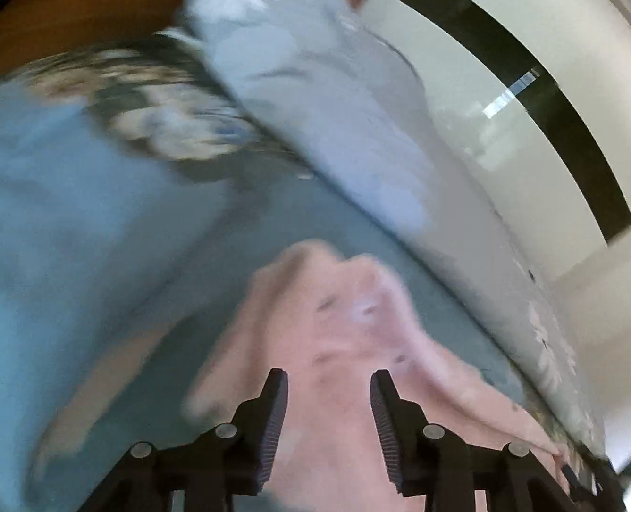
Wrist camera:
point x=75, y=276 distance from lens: 14.7 cm
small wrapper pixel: Not in the image
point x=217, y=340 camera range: 19.3 cm
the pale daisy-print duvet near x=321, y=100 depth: 43.6 cm
